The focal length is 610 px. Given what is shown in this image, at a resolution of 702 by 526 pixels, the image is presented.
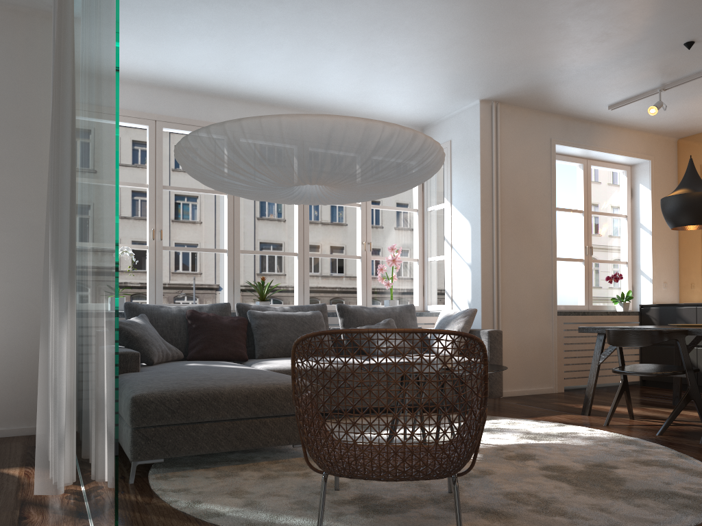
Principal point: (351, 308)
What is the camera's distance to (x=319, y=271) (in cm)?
5541

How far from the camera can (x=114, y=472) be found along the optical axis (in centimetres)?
152

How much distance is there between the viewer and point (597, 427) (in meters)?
4.12

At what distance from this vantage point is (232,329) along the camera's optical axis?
4.69 metres

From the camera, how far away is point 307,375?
2062 mm

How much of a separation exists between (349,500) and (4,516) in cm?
133

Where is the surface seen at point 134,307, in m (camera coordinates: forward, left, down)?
(4.58, 1.63, -0.01)

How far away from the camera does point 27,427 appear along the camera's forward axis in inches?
155

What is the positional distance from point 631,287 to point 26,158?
6.11 m

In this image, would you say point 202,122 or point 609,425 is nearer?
point 609,425

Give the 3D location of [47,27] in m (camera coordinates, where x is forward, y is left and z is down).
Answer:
(4.03, 2.02, -1.87)

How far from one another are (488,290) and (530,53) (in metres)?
2.05

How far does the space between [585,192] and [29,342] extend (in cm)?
555

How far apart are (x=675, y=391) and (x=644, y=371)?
4.55 feet

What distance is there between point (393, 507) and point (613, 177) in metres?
53.6

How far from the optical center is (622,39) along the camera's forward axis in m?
4.44

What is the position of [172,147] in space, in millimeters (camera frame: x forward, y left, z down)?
(57718, 17002, -15338)

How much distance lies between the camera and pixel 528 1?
3.90 metres

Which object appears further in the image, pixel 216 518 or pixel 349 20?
pixel 349 20

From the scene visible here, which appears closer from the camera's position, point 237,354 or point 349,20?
point 349,20

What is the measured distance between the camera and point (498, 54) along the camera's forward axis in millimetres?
4688

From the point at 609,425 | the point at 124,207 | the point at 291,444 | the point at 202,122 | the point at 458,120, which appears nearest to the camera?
the point at 291,444

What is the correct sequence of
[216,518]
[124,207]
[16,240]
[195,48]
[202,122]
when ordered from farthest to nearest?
[124,207] > [202,122] > [195,48] > [16,240] > [216,518]
